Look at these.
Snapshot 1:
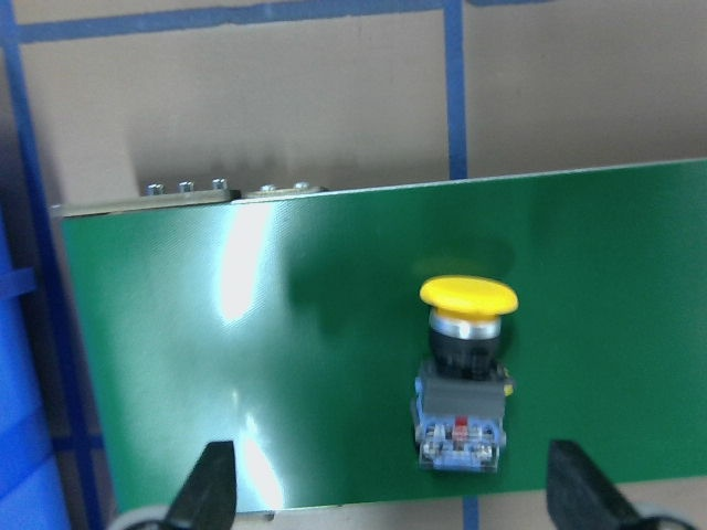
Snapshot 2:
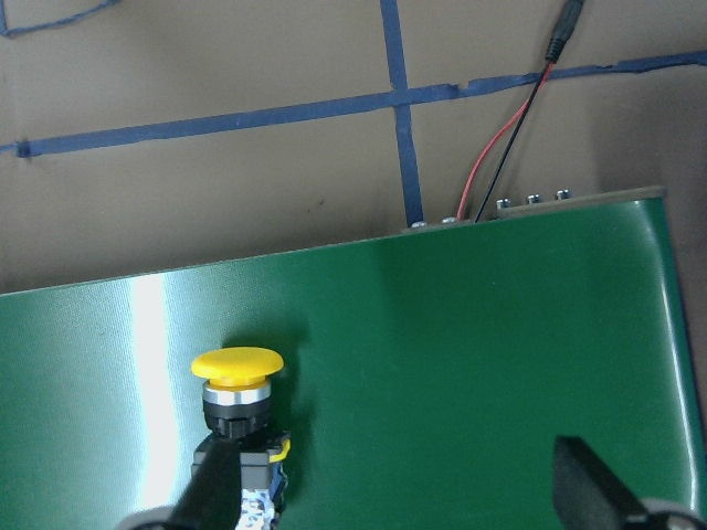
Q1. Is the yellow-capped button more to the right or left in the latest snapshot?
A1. left

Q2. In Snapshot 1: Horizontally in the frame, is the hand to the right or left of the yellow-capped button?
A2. left

